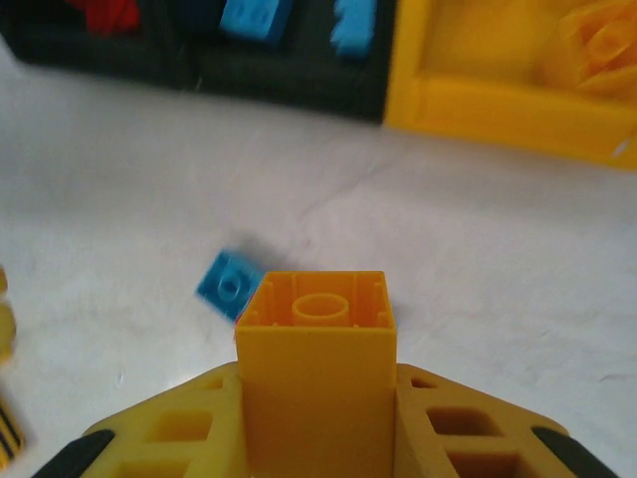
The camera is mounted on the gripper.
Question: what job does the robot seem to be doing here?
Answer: sorting toy bricks into trays

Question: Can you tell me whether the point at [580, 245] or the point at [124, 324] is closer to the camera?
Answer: point at [580, 245]

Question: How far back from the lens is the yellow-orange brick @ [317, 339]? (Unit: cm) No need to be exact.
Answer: 7

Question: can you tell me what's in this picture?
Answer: a yellow gripper is holding a yellow-orange toy brick over a whitish surface, with a blue brick behind it and black and yellow trays of toy pieces at the top.

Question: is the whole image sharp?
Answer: no, the held brick is fairly clear but the trays in the background are blurry.

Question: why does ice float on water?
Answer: ice is less dense than liquid water because water expands when it freezes.

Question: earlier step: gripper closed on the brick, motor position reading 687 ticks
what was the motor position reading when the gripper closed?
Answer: it was 687 ticks.

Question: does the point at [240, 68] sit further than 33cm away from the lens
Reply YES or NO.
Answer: NO.

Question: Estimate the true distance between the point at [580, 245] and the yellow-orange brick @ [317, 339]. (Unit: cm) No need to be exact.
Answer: 19

